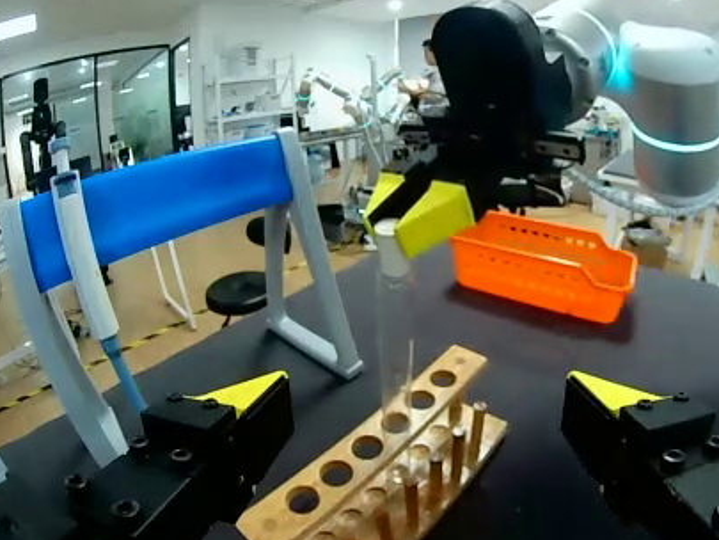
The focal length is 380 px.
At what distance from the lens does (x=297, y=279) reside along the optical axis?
7.818 feet

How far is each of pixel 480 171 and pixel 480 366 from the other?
0.564ft

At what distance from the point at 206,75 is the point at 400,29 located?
352.6 centimetres

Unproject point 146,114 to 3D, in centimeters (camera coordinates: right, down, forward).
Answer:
(-337.1, -223.1, 475.8)

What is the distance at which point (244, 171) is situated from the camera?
333 mm

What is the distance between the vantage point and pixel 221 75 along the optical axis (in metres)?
4.095

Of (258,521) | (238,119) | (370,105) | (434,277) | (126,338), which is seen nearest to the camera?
(258,521)

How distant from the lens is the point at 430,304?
1.825 ft

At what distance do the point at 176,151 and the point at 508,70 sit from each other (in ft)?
20.231

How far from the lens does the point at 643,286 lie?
1.709 feet

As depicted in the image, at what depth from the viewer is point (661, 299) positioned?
0.478 metres

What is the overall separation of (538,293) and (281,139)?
1.325 ft

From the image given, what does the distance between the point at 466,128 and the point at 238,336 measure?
42.5 cm

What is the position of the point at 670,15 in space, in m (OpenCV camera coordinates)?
(3.806, -3.238, 2.697)

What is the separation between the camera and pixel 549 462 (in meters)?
0.284

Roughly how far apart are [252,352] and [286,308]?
0.373ft

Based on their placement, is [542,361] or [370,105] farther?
[370,105]

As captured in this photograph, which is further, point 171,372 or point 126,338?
point 126,338

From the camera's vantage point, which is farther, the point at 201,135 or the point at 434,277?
the point at 201,135

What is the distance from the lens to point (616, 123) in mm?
3078

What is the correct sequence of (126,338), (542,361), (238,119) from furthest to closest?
1. (238,119)
2. (126,338)
3. (542,361)

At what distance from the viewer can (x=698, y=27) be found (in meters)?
2.501

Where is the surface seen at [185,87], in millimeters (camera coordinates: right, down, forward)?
(-2796, -2670, 4878)
